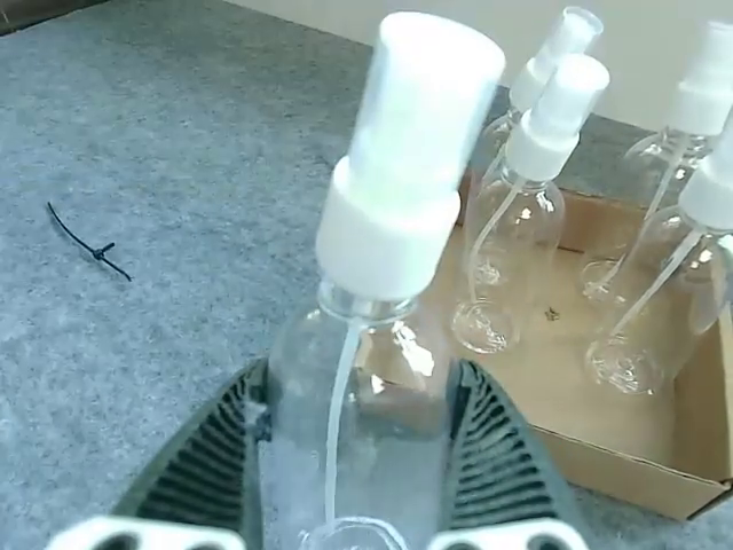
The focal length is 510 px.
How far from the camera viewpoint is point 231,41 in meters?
0.54

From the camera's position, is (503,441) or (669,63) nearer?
(503,441)

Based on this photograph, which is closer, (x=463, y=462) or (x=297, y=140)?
(x=463, y=462)

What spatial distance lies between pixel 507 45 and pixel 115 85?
0.35 meters

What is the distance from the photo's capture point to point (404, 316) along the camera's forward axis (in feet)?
0.34

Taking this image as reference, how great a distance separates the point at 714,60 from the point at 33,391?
336 millimetres

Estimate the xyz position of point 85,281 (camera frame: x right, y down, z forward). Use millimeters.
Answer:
(-172, 3, 303)

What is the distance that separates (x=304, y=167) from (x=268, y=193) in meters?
0.04

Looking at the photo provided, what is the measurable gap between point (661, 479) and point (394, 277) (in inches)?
6.38

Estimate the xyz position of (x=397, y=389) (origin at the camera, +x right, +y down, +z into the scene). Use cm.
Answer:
(0.4, 2.4, 10.8)

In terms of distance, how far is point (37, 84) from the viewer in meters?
0.47

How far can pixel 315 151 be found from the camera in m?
0.40

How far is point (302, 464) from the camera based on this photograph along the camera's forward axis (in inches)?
4.63

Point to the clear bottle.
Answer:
(344,344)

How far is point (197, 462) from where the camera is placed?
90 millimetres

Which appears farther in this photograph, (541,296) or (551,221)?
(541,296)

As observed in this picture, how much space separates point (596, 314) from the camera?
287mm

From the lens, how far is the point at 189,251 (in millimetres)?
321
